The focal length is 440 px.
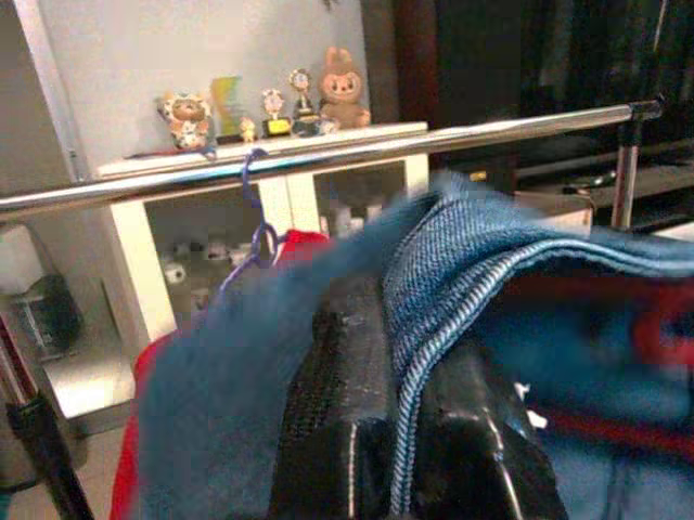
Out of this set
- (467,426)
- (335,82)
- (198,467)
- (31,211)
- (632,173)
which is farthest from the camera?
(335,82)

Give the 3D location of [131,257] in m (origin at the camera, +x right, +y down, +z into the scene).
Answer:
(-0.409, -0.002, 0.823)

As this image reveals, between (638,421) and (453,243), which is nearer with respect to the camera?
(453,243)

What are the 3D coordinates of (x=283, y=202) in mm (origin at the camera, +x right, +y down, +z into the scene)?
(-133, -112, 878)

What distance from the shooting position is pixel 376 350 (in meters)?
0.064

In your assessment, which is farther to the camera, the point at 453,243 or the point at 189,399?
the point at 189,399

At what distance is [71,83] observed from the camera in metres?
1.017

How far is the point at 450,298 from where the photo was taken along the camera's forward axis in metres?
0.070

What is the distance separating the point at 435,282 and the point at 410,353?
0.013 metres

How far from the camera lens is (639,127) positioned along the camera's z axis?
722 millimetres

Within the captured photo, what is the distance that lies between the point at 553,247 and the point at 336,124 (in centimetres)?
110.9

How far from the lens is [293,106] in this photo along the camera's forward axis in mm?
1182

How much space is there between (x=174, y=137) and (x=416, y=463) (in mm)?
1184

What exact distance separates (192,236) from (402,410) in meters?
0.890

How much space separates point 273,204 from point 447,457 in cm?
84.0

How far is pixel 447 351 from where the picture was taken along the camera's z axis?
6.8 cm

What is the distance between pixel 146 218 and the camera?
0.818 metres

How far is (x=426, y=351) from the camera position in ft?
0.221

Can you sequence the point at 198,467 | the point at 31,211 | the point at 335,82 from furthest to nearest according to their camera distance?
1. the point at 335,82
2. the point at 31,211
3. the point at 198,467

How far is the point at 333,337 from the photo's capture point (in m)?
0.067

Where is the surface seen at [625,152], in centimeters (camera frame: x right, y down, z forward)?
(46.7, -18.1, 74.6)

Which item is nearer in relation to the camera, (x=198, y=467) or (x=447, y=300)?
(x=447, y=300)

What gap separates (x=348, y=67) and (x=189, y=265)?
2.120 ft
